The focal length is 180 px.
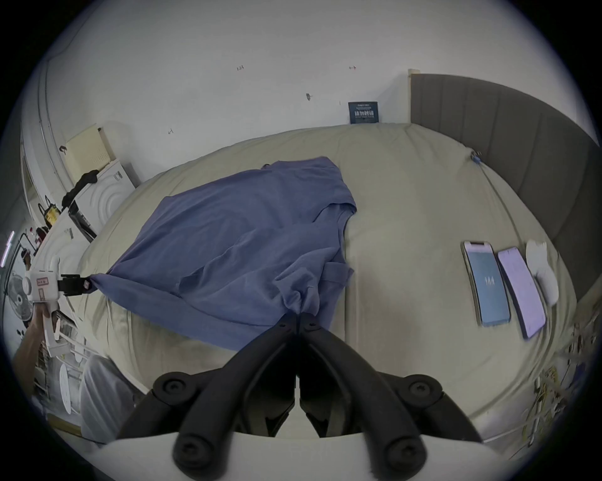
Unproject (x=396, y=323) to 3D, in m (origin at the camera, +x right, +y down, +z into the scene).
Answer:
(0.112, 0.097, 0.176)

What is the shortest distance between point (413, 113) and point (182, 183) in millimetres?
1203

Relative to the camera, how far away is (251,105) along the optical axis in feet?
2.72

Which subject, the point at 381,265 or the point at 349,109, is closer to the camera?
the point at 381,265

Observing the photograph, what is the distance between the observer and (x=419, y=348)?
149 mm

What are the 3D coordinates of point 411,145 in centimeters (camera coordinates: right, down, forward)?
(36.6, -31.6, 46.2)

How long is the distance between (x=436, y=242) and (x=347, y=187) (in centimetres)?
20.9

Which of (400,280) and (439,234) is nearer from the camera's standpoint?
(400,280)

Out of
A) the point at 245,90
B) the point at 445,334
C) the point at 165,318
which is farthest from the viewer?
the point at 245,90

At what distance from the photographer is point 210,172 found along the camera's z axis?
2.057 ft

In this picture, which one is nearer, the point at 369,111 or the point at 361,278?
the point at 361,278

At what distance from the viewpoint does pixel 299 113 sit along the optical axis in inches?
34.40

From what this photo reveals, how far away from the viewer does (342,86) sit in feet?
2.40

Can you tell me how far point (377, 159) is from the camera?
427 mm

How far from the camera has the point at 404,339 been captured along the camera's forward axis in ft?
0.53

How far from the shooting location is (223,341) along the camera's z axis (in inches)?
6.55

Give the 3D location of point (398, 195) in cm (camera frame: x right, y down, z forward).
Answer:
(19.5, -9.1, 31.4)

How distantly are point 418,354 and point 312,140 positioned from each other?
728 millimetres

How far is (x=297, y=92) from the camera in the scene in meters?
0.78

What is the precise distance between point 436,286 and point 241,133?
120.3 cm

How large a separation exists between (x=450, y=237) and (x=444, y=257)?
0.05m

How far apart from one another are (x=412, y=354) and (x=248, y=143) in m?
1.03

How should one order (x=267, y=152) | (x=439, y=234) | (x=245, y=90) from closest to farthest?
(x=439, y=234) < (x=267, y=152) < (x=245, y=90)
